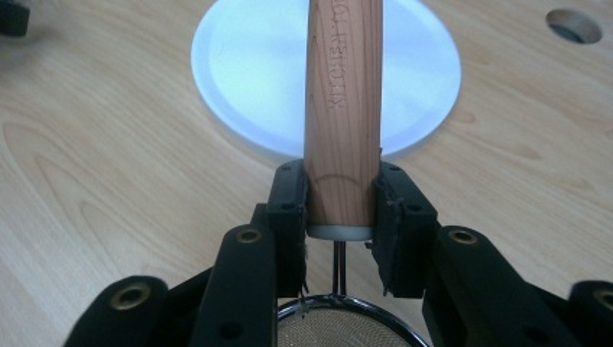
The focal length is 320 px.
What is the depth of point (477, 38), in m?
0.28
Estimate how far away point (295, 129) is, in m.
0.21
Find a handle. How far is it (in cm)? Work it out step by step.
Pixel: (344, 87)
Edges: (306, 113), (379, 114)
Span in pixels = √((379 − 306)² + (114 − 113)²) = 73 px
Real span ≈ 2.3 cm
Depth = focal length × real span ÷ span in pixels = 320 × 2.3 ÷ 73 = 10.1 cm
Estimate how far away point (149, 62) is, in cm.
24.7
